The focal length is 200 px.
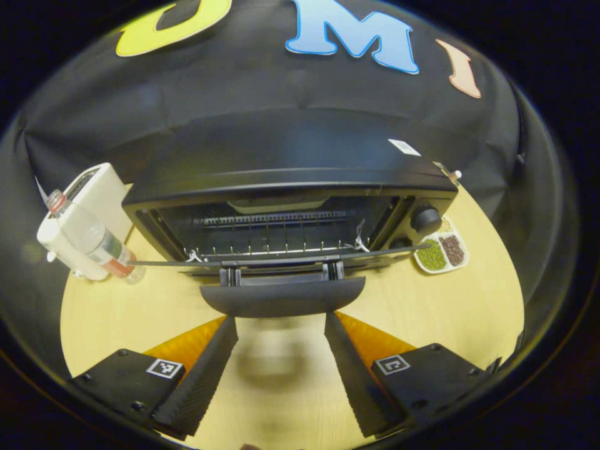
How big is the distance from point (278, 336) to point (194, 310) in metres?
0.13

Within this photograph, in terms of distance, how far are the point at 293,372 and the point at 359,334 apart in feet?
0.53

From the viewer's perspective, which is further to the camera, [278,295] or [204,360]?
[278,295]

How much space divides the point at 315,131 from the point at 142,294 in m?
0.38

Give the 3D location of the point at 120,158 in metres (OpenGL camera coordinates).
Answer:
(-0.558, 0.251, -0.409)

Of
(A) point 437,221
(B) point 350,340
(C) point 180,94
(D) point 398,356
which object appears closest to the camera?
(D) point 398,356

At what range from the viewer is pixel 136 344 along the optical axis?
175mm

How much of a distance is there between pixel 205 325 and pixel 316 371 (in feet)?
0.59

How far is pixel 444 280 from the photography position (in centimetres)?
28.9

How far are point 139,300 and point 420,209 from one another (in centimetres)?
41.7

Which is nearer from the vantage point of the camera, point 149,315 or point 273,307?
point 273,307

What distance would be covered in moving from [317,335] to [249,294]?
17.4 centimetres

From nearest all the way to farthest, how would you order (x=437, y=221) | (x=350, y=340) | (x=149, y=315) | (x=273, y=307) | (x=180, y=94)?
(x=350, y=340)
(x=273, y=307)
(x=437, y=221)
(x=149, y=315)
(x=180, y=94)

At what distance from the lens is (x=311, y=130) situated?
214 mm

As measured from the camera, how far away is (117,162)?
0.41 metres

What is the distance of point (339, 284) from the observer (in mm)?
116

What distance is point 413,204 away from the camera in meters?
0.16

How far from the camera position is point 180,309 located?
0.763ft

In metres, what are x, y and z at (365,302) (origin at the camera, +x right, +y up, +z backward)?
(0.099, -0.126, -0.263)

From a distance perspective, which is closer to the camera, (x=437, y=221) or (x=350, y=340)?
(x=350, y=340)

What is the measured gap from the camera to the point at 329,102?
436mm

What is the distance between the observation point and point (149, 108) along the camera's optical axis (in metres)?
0.33

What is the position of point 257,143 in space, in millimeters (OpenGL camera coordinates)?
(-41, 94, -184)
